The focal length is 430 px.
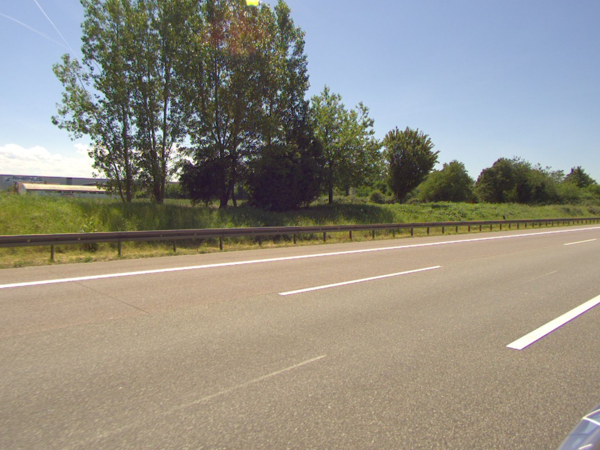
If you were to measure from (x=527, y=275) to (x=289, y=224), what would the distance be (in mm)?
11844

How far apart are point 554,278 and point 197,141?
1803 centimetres

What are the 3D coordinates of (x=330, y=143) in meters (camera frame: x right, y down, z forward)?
(2.20, -5.78, 31.35)

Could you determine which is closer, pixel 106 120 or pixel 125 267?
pixel 125 267

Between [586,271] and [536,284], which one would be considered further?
[586,271]

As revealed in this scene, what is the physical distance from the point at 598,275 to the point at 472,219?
28530mm

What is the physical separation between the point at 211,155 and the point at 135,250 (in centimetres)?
1091

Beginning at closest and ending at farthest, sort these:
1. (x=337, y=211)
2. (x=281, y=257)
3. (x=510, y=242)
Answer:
(x=281, y=257)
(x=510, y=242)
(x=337, y=211)

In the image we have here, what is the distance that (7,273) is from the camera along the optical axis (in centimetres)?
900

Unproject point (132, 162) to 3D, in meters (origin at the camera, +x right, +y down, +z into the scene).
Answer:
(-8.80, -3.12, 21.41)

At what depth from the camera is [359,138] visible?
30.5 metres

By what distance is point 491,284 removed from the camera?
29.2ft

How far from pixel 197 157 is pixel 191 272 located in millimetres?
16665

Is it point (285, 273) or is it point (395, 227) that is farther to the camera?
point (395, 227)

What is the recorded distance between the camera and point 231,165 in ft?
79.7

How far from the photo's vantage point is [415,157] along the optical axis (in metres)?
39.7

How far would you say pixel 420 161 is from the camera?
1593 inches

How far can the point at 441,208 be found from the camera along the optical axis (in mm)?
37674

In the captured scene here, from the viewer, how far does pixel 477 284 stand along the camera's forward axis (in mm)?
8844

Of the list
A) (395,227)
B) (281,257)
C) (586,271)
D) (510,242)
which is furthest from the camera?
(395,227)

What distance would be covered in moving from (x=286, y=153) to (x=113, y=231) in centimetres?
1365

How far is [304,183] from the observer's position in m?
27.2

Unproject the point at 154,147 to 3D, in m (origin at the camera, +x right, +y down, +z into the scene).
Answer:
(-8.40, -4.26, 23.66)
